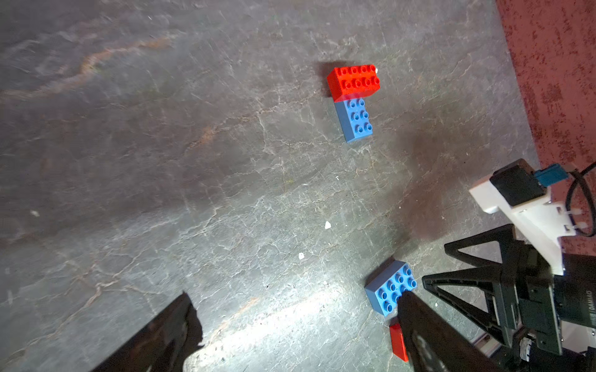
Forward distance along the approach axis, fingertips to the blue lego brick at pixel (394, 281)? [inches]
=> 4.8
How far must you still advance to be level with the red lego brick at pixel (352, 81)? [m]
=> 0.218
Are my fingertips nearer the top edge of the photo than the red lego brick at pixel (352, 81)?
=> no
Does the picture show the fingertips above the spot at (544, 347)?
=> yes
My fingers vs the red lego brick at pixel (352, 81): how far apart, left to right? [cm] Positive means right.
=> +7.0
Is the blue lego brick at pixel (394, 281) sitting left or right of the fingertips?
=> right
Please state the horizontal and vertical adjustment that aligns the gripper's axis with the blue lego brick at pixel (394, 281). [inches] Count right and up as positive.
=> [+4.9, -5.3]
